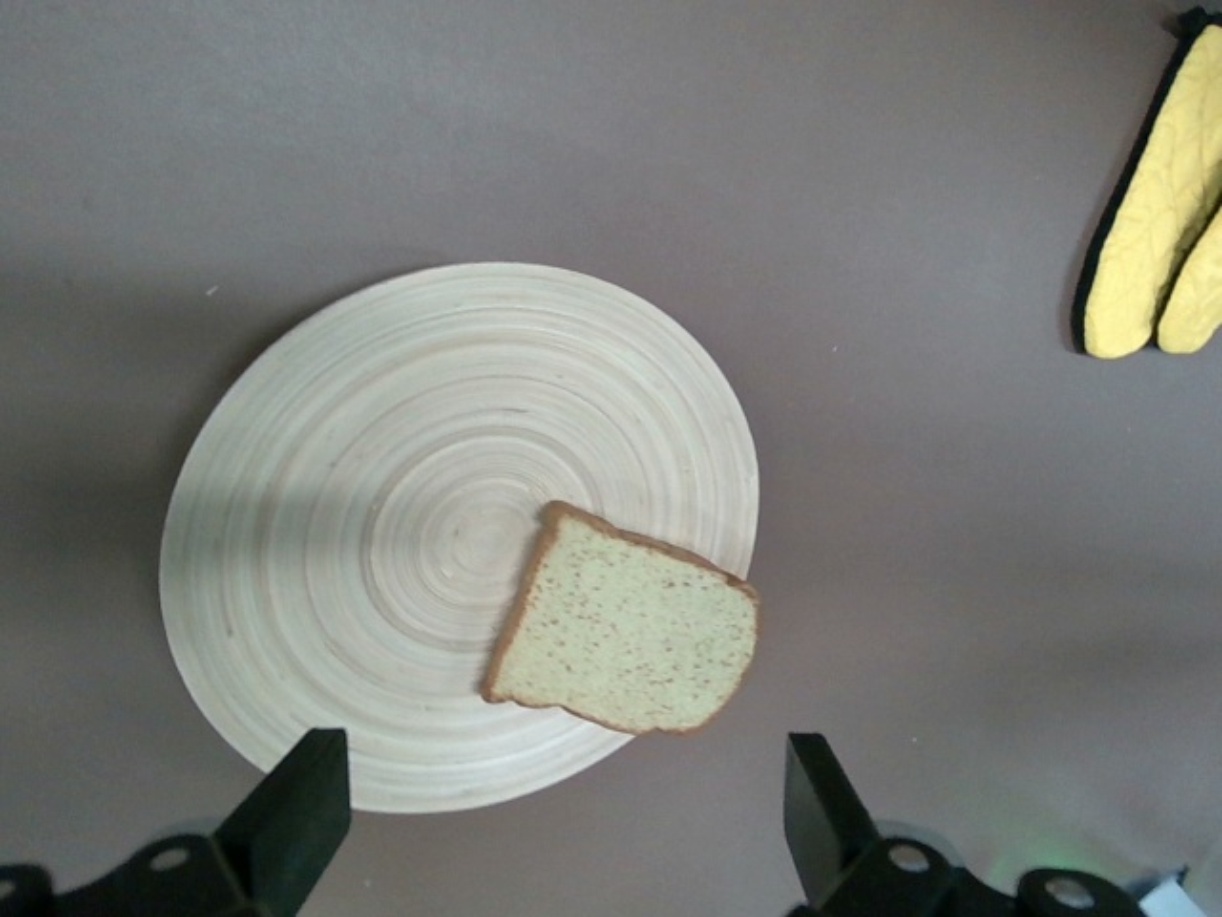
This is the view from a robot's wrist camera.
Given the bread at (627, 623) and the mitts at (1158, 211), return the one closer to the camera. bread
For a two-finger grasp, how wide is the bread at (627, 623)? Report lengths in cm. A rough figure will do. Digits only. 14
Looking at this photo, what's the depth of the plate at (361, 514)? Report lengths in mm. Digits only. 360
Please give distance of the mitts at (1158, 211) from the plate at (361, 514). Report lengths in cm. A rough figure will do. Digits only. 57
